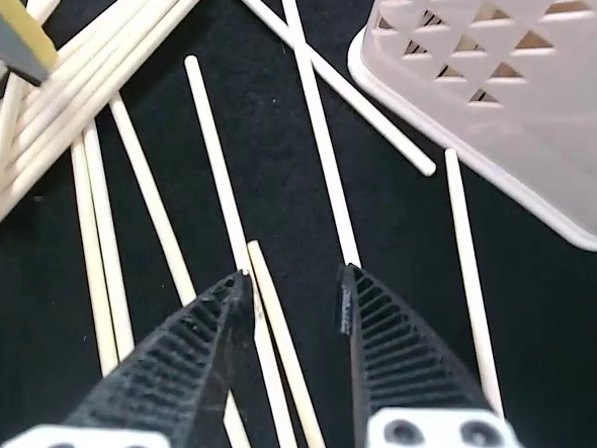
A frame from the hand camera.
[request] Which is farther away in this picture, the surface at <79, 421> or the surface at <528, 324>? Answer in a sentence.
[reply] That's the surface at <528, 324>.
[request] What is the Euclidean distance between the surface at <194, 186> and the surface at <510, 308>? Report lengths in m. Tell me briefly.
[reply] Roughly 0.134 meters in a straight line.
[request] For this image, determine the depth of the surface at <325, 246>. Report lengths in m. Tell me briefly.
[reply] Approximately 0.183 meters.
